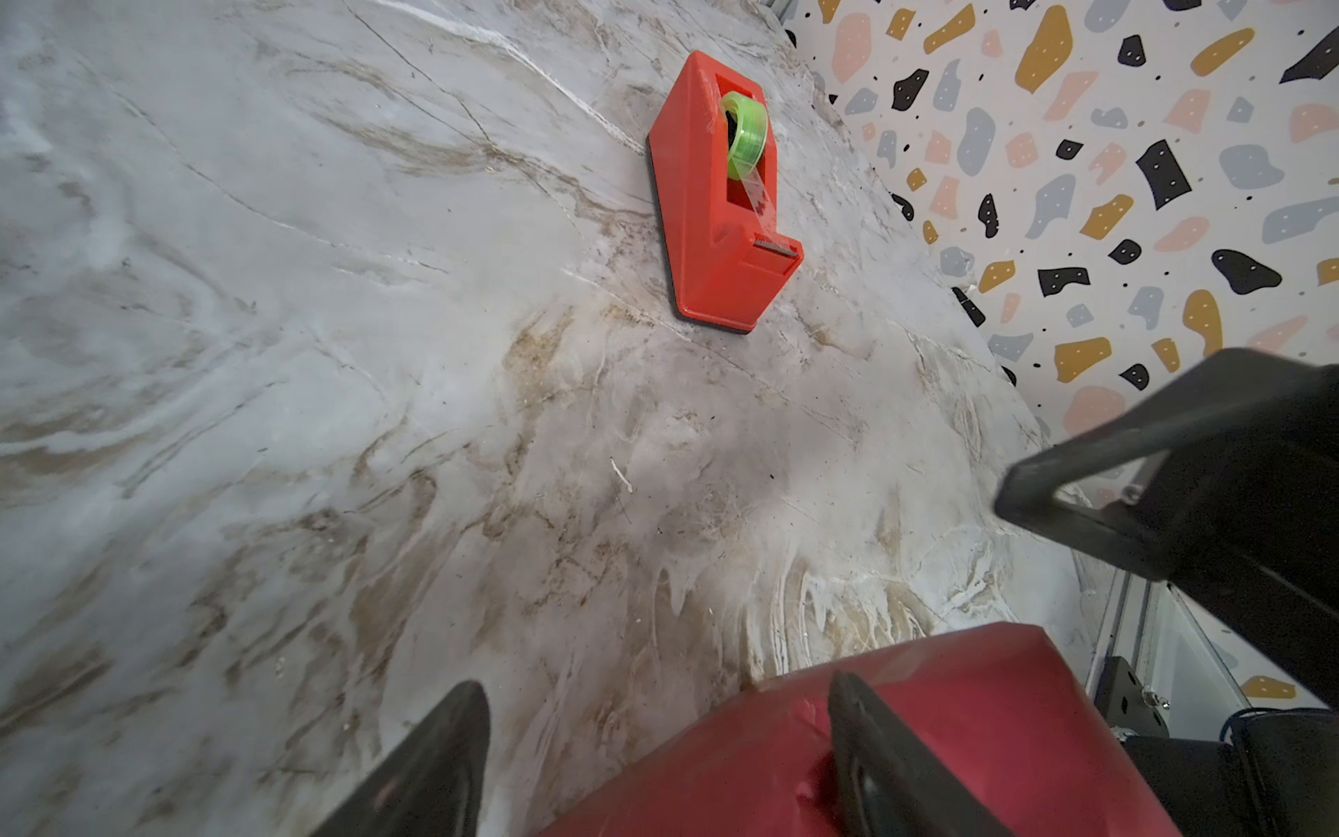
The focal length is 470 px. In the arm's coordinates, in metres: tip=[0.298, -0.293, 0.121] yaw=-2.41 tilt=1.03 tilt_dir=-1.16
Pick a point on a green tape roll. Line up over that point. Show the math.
Green tape roll: at (750, 111)
Going straight down, the gripper lands at: (521, 712)
Error right in the picture ≈ 0.077 m
Error up in the picture ≈ 0.292 m
Picture right, in the arm's axes = (cos(yaw), sin(yaw)) = (cos(-2.41), sin(-2.41)) = (-0.744, -0.668)
Picture up, in the arm's axes = (-sin(yaw), cos(yaw)) = (0.668, -0.744)
Move = error right * picture right + error up * picture up = 0.077 * (-0.744, -0.668) + 0.292 * (0.668, -0.744) = (0.138, -0.269) m
New position = tip + move = (0.298, -0.293) + (0.138, -0.269) = (0.436, -0.562) m
Length of the move = sqrt(0.138^2 + (-0.269)^2) = 0.302 m
Already lined up (within 0.02 m)? 0.302 >= 0.02, so no
